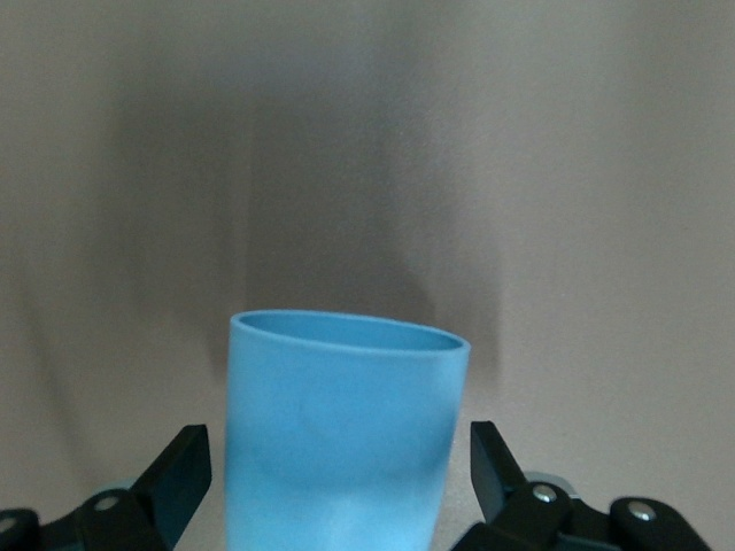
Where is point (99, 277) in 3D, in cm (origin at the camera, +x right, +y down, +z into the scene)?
(-11.6, 0.0, 18.9)

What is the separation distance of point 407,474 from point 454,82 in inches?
6.18

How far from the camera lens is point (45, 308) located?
188mm

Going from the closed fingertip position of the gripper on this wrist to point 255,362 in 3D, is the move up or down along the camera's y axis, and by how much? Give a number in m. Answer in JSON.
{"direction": "up", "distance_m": 0.036}

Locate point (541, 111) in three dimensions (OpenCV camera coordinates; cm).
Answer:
(7.3, -7.1, 19.0)

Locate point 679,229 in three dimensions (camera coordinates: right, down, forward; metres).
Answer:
(0.130, -0.020, 0.186)

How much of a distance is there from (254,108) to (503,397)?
0.530 ft

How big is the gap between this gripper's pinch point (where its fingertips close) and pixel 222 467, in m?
0.060

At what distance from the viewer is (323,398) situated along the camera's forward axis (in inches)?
4.65

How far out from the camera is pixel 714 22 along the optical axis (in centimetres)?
19.2

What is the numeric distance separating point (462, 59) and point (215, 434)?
0.191 metres

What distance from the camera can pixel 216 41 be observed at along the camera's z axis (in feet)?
0.639

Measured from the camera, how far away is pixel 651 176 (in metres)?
0.188

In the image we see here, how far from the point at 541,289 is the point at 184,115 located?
6.69 inches

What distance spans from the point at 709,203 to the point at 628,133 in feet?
0.147

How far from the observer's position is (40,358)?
7.30 inches

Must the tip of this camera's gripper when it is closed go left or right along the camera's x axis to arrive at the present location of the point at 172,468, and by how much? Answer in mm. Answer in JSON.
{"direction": "left", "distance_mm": 45}

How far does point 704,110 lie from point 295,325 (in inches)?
7.66

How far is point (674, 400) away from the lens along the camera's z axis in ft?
0.590

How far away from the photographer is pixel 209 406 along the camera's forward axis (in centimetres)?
18.4

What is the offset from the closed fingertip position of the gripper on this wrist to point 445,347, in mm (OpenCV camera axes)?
(39, -33, 5)

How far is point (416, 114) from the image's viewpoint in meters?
0.190
